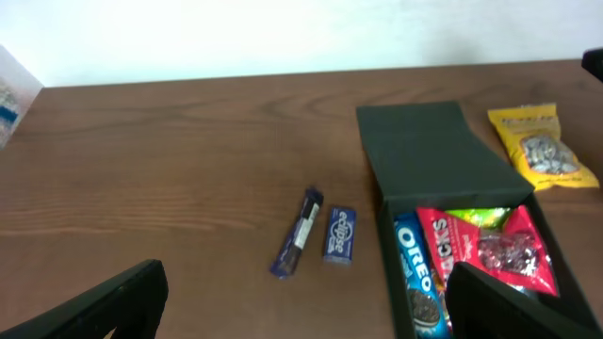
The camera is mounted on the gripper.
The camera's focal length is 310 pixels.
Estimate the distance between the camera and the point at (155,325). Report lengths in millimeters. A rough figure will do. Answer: 92mm
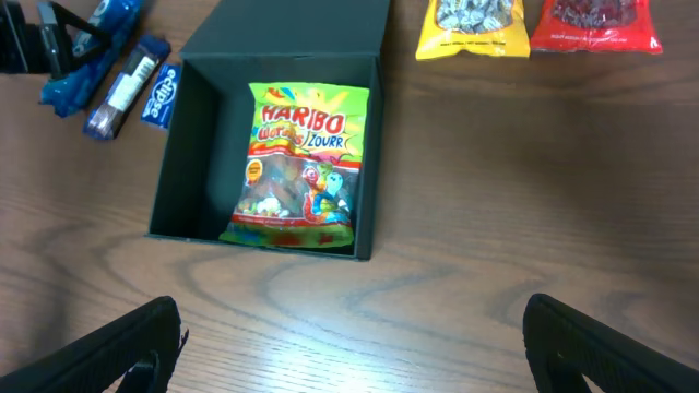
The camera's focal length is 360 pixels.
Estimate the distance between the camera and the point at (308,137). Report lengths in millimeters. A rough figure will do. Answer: 372mm
